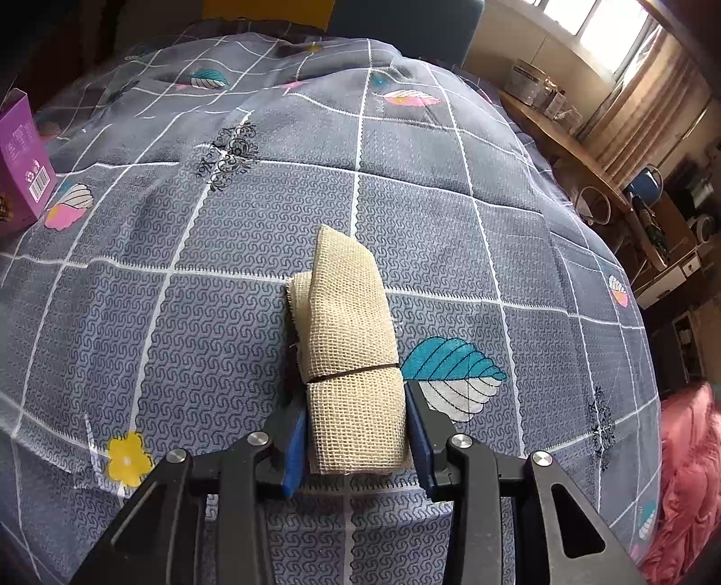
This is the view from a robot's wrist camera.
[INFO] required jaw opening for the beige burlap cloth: 0.04 m.
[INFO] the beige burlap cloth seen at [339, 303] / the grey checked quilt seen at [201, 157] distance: 0.16 m.
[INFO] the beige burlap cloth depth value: 0.11 m.
